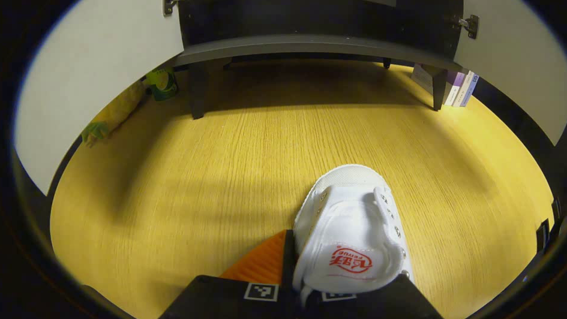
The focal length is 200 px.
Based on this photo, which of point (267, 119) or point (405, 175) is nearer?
point (405, 175)

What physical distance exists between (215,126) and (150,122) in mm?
166

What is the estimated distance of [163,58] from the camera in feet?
0.536

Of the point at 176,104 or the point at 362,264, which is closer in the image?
the point at 362,264

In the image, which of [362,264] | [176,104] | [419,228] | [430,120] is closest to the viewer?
[362,264]

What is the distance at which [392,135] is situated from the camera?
10.19 inches

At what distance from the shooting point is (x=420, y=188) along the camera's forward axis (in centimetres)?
19.1

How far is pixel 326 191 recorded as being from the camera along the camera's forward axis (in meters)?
0.157

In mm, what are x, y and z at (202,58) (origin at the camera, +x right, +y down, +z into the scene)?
(-106, -140, 194)

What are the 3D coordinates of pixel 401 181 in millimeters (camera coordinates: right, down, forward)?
(142, 34, 201)

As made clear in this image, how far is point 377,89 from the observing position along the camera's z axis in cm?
36.4

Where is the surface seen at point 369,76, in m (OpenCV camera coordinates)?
(0.221, -0.242, 0.415)

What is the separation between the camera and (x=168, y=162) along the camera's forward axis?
0.242 m

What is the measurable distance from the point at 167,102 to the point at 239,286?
1.426ft

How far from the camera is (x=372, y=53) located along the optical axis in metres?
0.201

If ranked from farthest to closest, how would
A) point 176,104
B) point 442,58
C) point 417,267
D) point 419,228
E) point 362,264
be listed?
point 176,104 > point 442,58 > point 419,228 > point 417,267 > point 362,264

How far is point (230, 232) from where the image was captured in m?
0.175

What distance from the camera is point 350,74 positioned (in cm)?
41.8

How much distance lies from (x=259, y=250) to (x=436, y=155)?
27.8 centimetres

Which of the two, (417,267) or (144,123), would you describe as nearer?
(417,267)

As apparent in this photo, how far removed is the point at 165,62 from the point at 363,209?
29.5 cm

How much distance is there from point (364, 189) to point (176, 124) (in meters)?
0.318

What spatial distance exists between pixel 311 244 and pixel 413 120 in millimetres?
311
